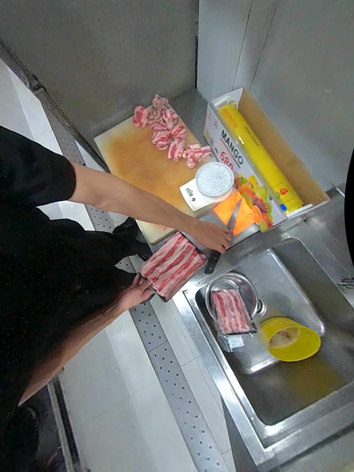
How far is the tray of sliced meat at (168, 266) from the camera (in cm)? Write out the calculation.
Edge pixels: (151, 287), (194, 245)
True span ≈ 22.0 cm
Apparent span = √((194 − 151)² + (287 − 245)²) = 60 px
Focal length ≈ 150 px
Distance from the camera = focal length × true span / apparent span = 150 × 22.0 / 60 = 55.0 cm
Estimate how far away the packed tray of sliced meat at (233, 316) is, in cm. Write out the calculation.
Edge pixels: (221, 289), (243, 346)
True span ≈ 29.2 cm
Apparent span = √((243 − 221)² + (346 − 289)²) = 61 px
Distance from the camera = focal length × true span / apparent span = 150 × 29.2 / 61 = 71.8 cm
